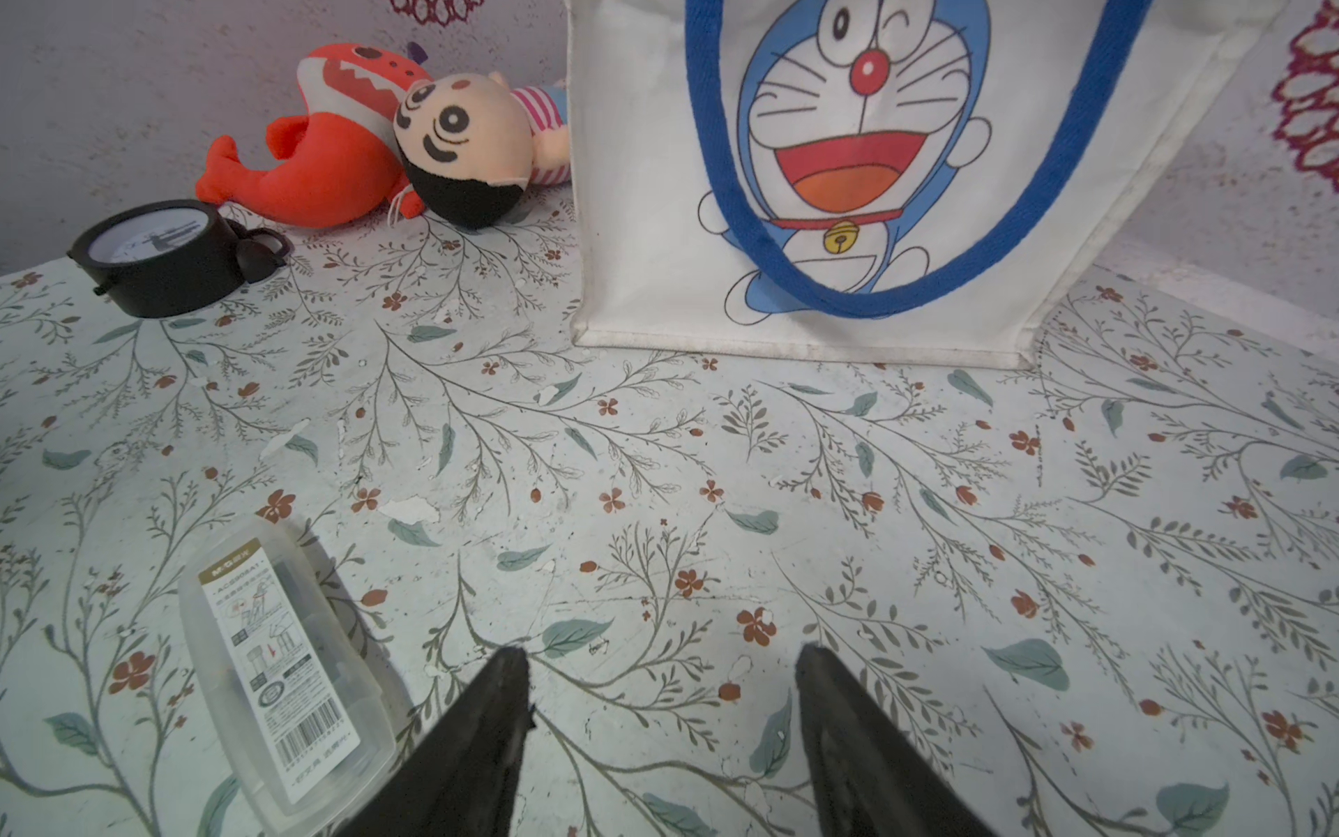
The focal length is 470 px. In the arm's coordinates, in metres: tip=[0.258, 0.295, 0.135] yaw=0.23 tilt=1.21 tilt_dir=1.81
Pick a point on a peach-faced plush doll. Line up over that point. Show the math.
Peach-faced plush doll: pixel (481, 134)
Spot straight below the gripper: (669, 774)
Error right in the picture ≈ -0.145 m
Error up in the picture ≈ 0.359 m
Picture right, in the arm's axes = (cos(yaw), sin(yaw)) = (cos(0.23), sin(0.23)) = (0.974, 0.228)
Picture up, in the arm's axes = (-sin(yaw), cos(yaw)) = (-0.228, 0.974)
Move = error right × picture right + error up × picture up = -0.145 × (0.974, 0.228) + 0.359 × (-0.228, 0.974) = (-0.223, 0.317) m
Goal = tip + move = (0.258, 0.295) + (-0.223, 0.317) = (0.035, 0.612) m
Distance to move = √((-0.223)² + 0.317²) = 0.388 m
Lined up to begin with (within 0.02 m)? 0.388 ≥ 0.02, so no
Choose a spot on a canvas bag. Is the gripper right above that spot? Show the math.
Canvas bag: pixel (959, 134)
Spot straight below the gripper: (669, 774)
Error right in the picture ≈ 0.149 m
Error up in the picture ≈ 0.234 m
Picture right, in the arm's axes = (cos(yaw), sin(yaw)) = (cos(0.23), sin(0.23)) = (0.974, 0.228)
Picture up, in the arm's axes = (-sin(yaw), cos(yaw)) = (-0.228, 0.974)
Move = error right × picture right + error up × picture up = 0.149 × (0.974, 0.228) + 0.234 × (-0.228, 0.974) = (0.092, 0.262) m
Goal = tip + move = (0.258, 0.295) + (0.092, 0.262) = (0.350, 0.557) m
Distance to move = √(0.092² + 0.262²) = 0.278 m
Lined up (within 0.02 m)? 0.278 ≥ 0.02, so no
